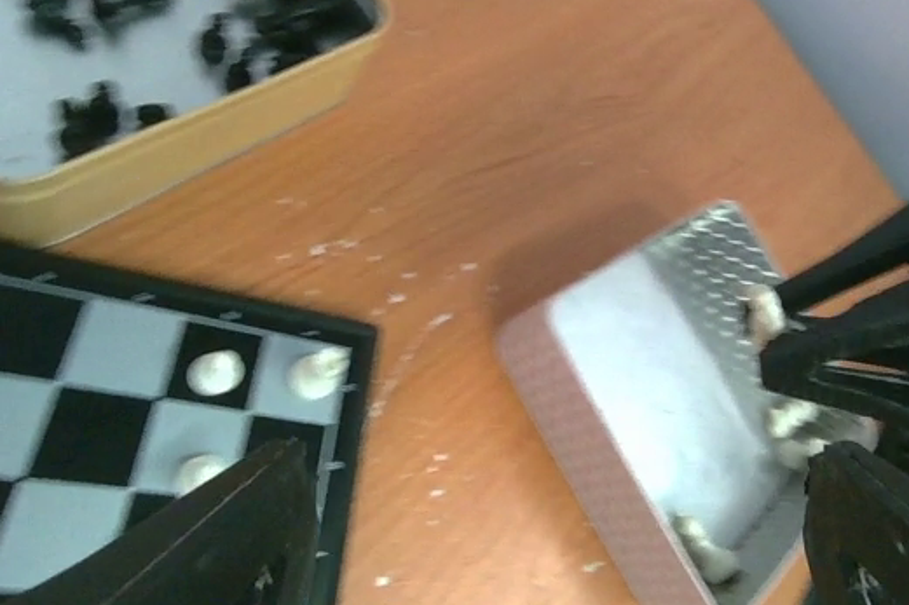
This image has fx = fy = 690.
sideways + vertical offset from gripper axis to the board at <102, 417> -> 160 mm left, 84 mm down.
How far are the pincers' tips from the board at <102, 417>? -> Approximately 214 mm.
